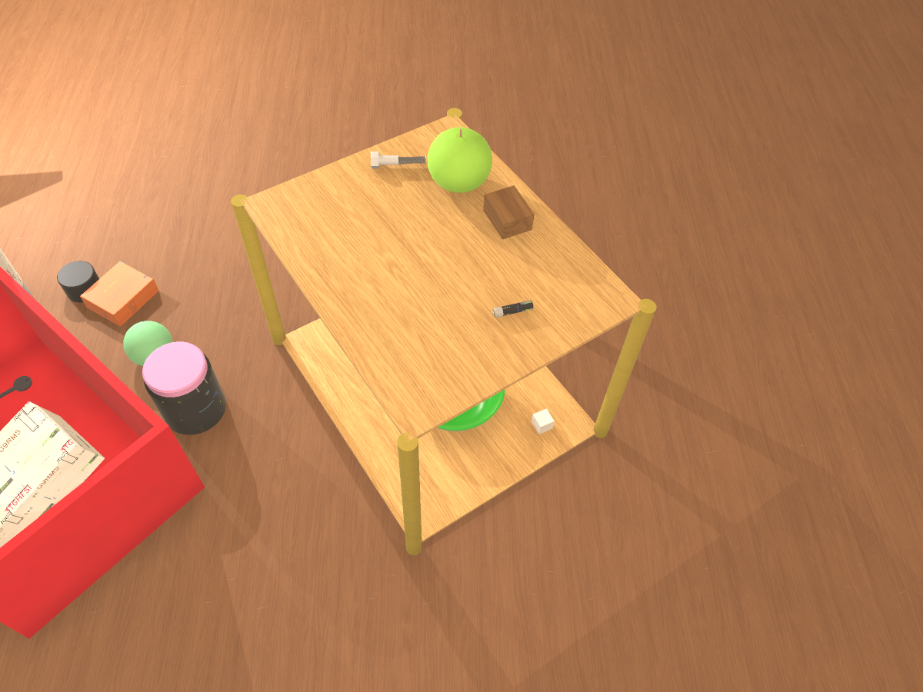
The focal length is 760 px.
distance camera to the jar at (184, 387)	38.5 inches
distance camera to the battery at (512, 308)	32.7 inches
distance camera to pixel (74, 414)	42.4 inches
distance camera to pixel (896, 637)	37.0 inches
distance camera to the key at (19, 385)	43.2 inches
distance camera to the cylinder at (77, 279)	46.0 inches
